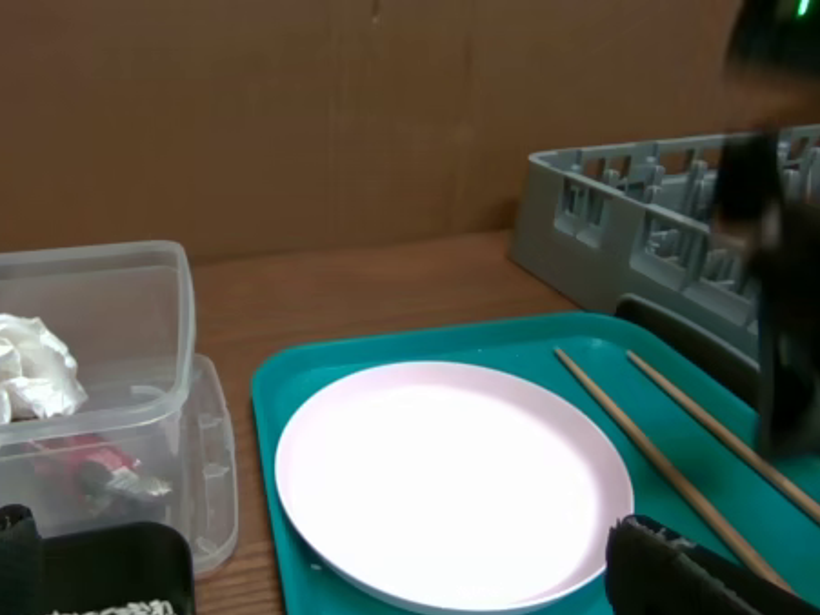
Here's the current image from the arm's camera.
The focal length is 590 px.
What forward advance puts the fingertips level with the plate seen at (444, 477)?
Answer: 7.5 in
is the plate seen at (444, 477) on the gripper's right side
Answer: yes
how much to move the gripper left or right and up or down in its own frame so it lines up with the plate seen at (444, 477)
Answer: 2.6 in to the right; 5.8 in down
